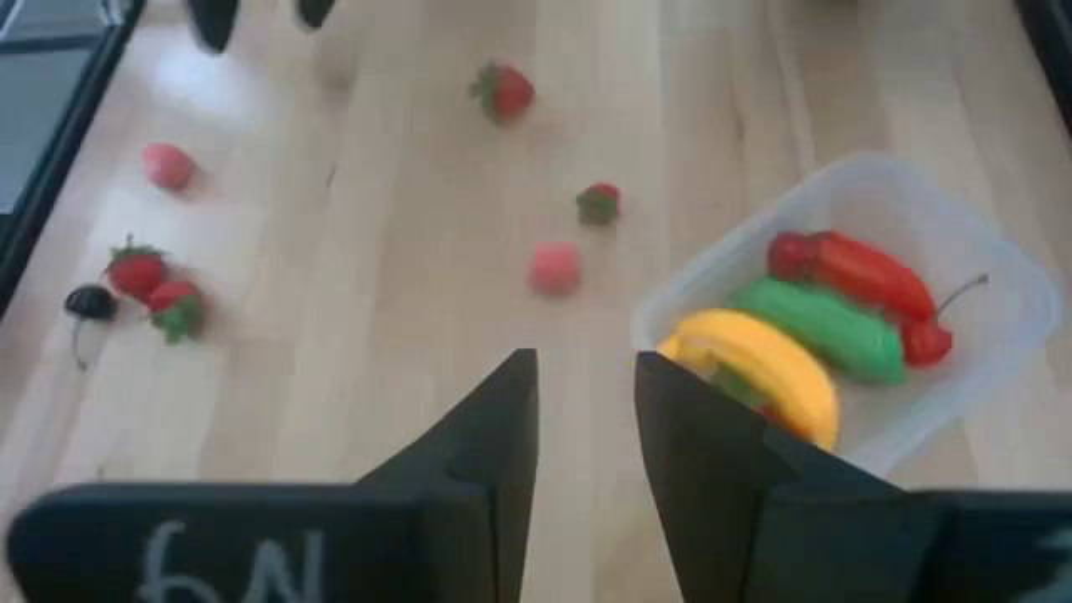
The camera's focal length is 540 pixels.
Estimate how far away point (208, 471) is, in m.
0.319
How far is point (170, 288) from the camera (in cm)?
34.1
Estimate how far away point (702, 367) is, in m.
0.282
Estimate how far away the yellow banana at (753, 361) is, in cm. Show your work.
Actual size: about 8.4 cm
Edges: (684, 320), (838, 411)
Size in pixels = sqrt((838 - 684)^2 + (411 - 320)^2) = 179 px
Depth = focal length * actual size / size in pixels = 540 * 8.4 / 179 = 25.3 cm
